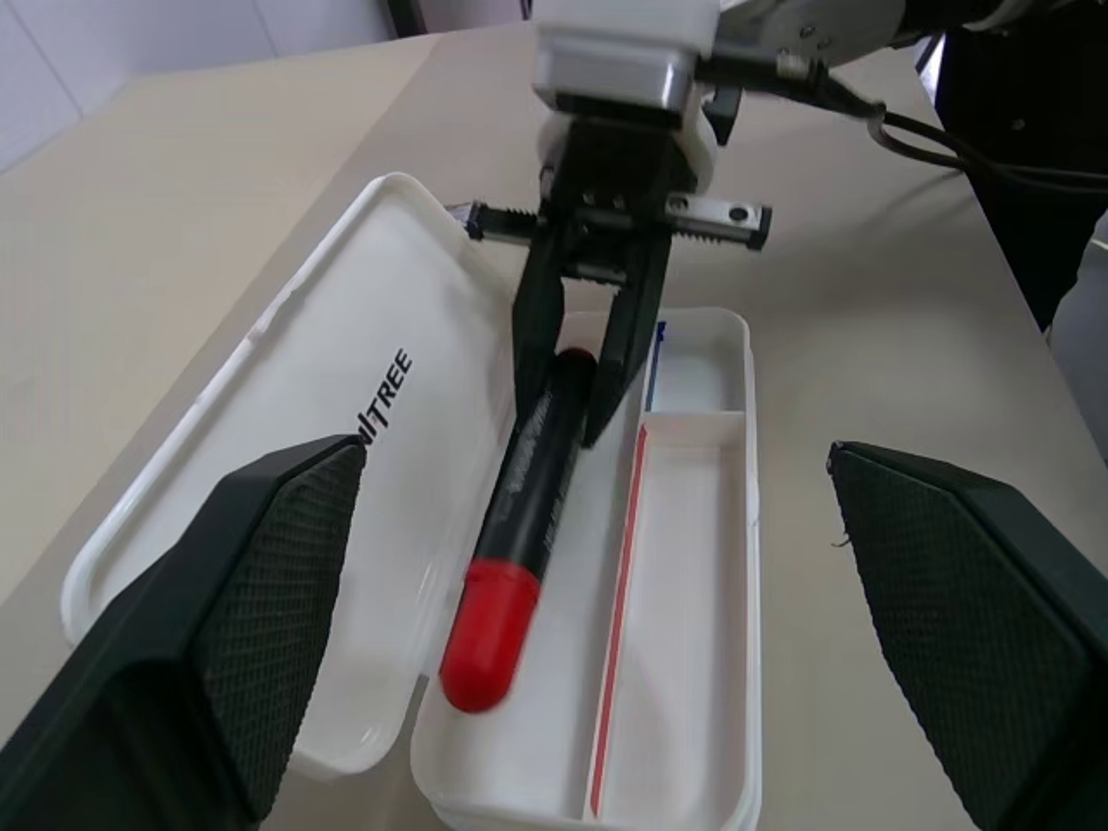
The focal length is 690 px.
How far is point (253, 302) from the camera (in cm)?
40.4
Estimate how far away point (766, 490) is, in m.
0.24
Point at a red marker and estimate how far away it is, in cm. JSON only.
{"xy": [506, 572], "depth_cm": 17.2}
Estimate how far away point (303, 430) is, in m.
0.20
